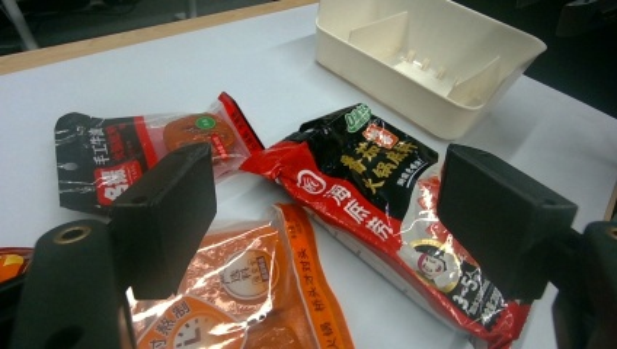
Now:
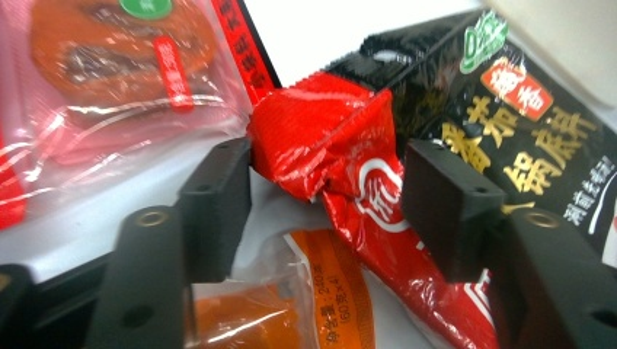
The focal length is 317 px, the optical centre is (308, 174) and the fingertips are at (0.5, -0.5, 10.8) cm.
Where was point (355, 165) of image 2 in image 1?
[295, 171]
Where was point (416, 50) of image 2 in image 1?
[323, 125]
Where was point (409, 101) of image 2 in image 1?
[320, 146]
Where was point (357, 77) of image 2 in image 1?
[295, 140]
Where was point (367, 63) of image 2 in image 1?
[302, 134]
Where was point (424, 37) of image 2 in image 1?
[327, 120]
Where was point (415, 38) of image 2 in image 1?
[323, 121]
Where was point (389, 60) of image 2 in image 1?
[311, 132]
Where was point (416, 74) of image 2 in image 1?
[321, 135]
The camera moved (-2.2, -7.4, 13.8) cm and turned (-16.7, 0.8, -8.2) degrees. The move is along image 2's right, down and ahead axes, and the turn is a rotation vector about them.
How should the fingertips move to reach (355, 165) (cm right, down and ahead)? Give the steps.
In image 1: (295, 171)
Lens distortion: small
Without the rotation = (295, 171) rotated by (16.7, -0.8, 8.2) degrees = (297, 74)
Parallax in y = 74 - 165 = -91 px
Pixels from centre = 74 - 174 = -100 px
Depth = (focal length · move down - pixels from centre · move ahead) / parallax = (317 · (-7.4) - (-100) · 13.8) / (-91) = (-2345.8 - (-1380)) / (-91) = -965.8 / (-91) = 10.6 cm
Right of the camera = (x - centre x) · depth / focal length = (355 - 308) · 10.6 / 317 = 1.6 cm
Down from the camera = (y - centre y) · depth / focal length = (165 - 174) · 10.6 / 317 = -0.3 cm
From the fingertips = (right, down, depth) - fingertips = (1.6, -0.3, 10.6) - (0.5, -0.5, 10.8) = (1.1, 0.2, -0.2) cm
If I closed now, would that point be between the fingertips? yes
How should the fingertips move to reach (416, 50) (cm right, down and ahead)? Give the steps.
In image 1: (323, 125)
Lens distortion: small
Without the rotation = (323, 125) rotated by (16.7, -0.8, 8.2) degrees = (334, 26)
Parallax in x = 334 - 416 = -82 px
Pixels from centre = 334 - 308 = 26 px
Depth = (focal length · move right - pixels from centre · move ahead) / parallax = (317 · (-2.2) - 26 · 13.8) / (-82) = (-697.4 - 358.8) / (-82) = -1056.2 / (-82) = 12.9 cm
Right of the camera = (x - centre x) · depth / focal length = (416 - 308) · 12.9 / 317 = 4.4 cm
Down from the camera = (y - centre y) · depth / focal length = (50 - 174) · 12.9 / 317 = -5.0 cm
From the fingertips = (right, down, depth) - fingertips = (4.4, -5.0, 12.9) - (0.5, -0.5, 10.8) = (3.9, -4.5, 2.1) cm
If I closed now, would that point be between the fingertips? no
